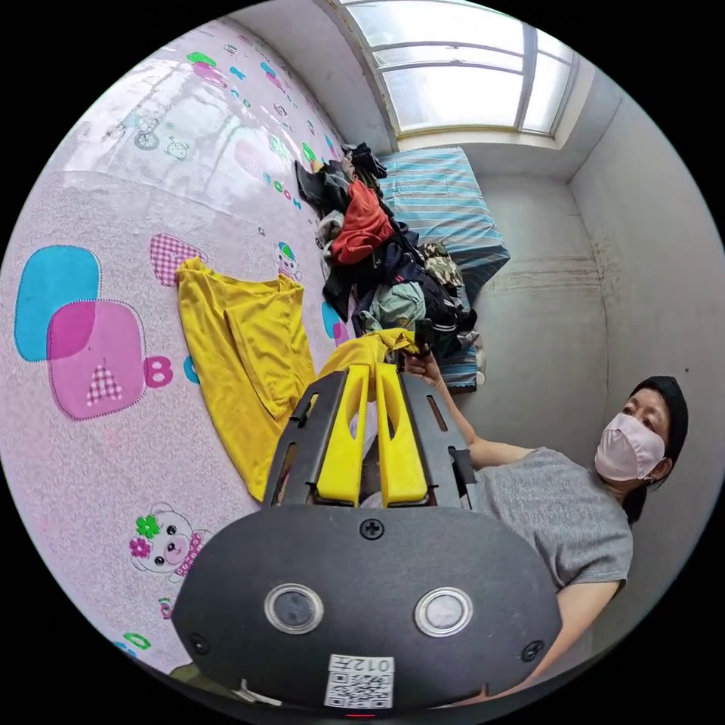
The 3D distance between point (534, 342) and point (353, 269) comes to 1944 millimetres.
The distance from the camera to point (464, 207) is 1156 millimetres.
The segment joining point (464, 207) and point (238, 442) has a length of 1773 millimetres.
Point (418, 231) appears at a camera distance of 1235 millimetres.
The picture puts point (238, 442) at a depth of 268 millimetres.
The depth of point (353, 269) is 762 millimetres.
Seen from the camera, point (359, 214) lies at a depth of 632 millimetres.
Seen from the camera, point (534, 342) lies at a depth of 1691 millimetres.
